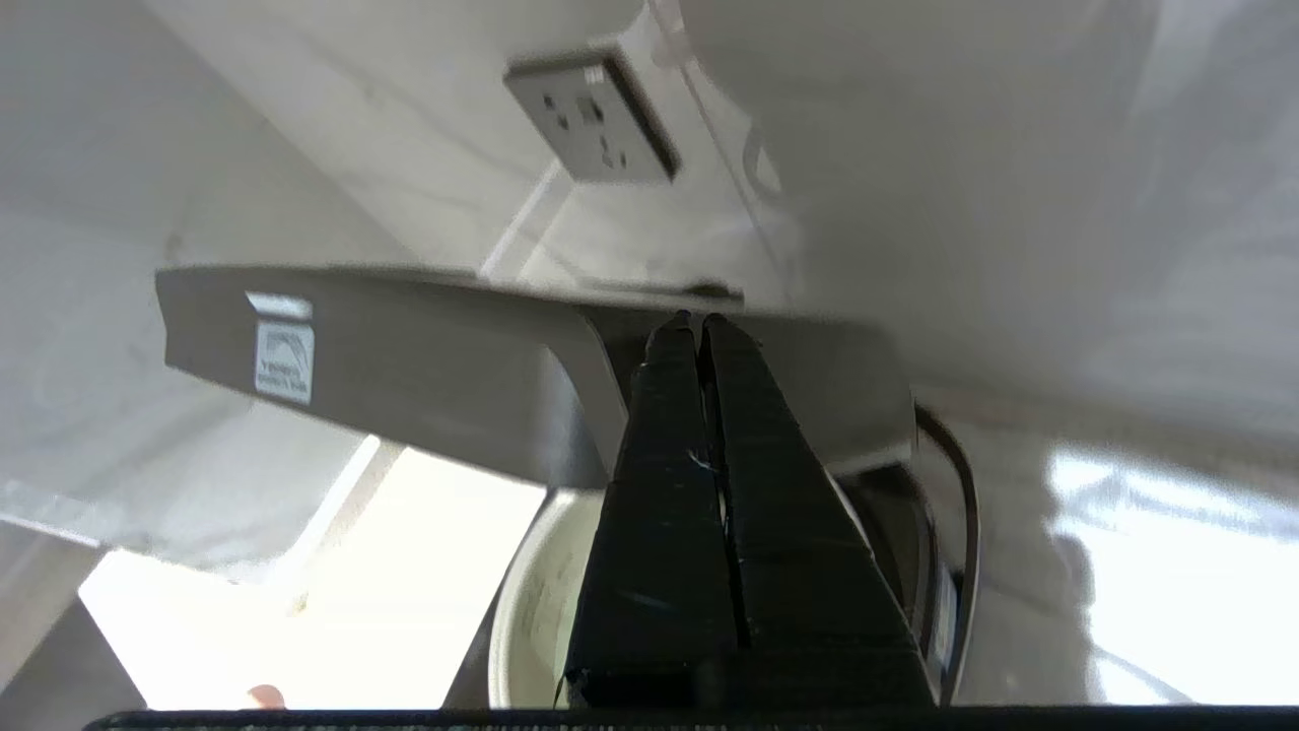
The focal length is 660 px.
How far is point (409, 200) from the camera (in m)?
0.709
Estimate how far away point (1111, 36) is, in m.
0.260
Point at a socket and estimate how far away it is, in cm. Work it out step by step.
Pixel: (579, 97)
Edges: (553, 58), (641, 182)
Size in the image = √((641 − 553)² + (182 − 58)²) = 152 px
Actual size ≈ 10.5 cm
Depth = focal length × actual size / size in the image = 660 × 10.5 / 152 = 45.6 cm
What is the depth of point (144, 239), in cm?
61.9
